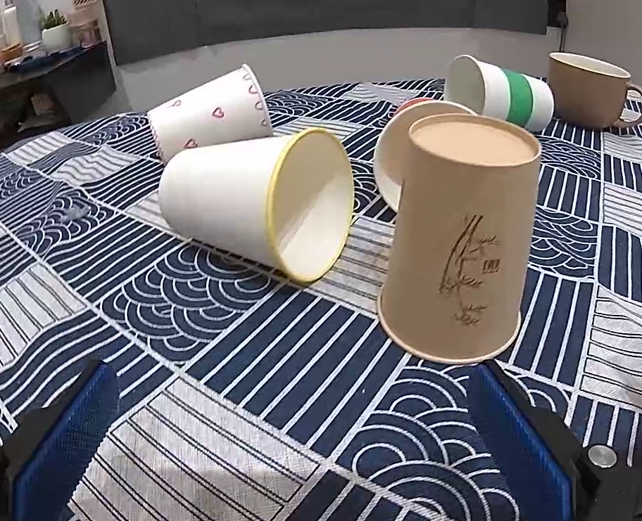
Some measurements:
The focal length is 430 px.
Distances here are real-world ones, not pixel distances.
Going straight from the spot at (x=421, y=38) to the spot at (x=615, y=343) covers 101.4 cm.
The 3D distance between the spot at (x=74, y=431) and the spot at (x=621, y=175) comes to 40.7 cm.
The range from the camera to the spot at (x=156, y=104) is 100.0 cm.
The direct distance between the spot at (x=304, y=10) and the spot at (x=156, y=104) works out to 44.1 cm.
